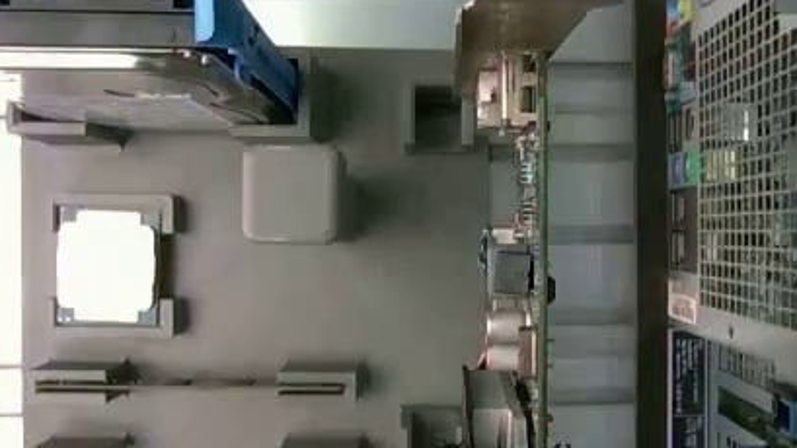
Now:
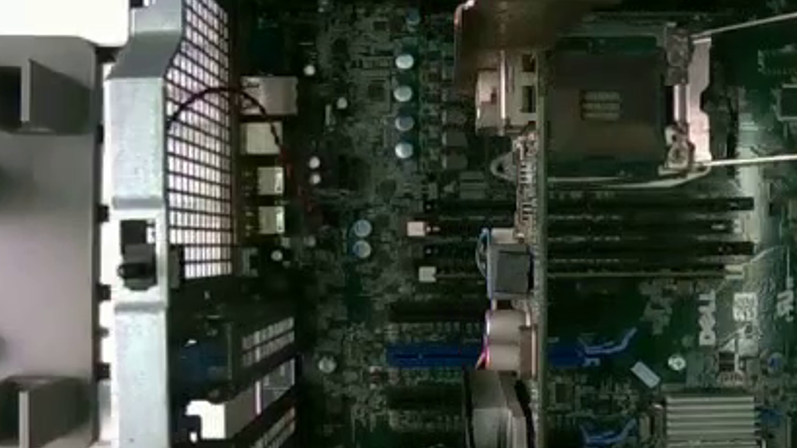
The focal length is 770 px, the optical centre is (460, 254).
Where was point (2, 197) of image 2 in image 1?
[388, 220]
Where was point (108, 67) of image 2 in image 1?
hidden
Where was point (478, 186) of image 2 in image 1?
out of view
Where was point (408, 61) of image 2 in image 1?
out of view
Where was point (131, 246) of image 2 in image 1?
out of view
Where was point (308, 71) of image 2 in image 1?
hidden
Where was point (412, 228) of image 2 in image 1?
out of view
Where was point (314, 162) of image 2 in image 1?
hidden
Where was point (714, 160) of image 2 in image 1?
out of view
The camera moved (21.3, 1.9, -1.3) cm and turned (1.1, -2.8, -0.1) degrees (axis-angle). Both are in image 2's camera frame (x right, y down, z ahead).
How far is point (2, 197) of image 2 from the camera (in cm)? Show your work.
Same point in image 1: (388, 220)
Lens distortion: small
Without the rotation = (388, 220) rotated by (-1.1, 2.8, 0.1) degrees = (426, 235)
Disparity in x = 426 - 2 = 424 px
Pixels from centre = 426 - 460 = -34 px
Depth = (focal length * move right - pixels from centre * move ahead) / disparity = (770 * 21.3 - (-34) * (-1.3)) / 424 = (16401 - 44.2) / 424 = 16356.8 / 424 = 38.6 cm
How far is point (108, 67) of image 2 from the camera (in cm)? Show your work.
Same point in image 1: hidden, so can't triangulate
Depth ≈ 38.4 cm
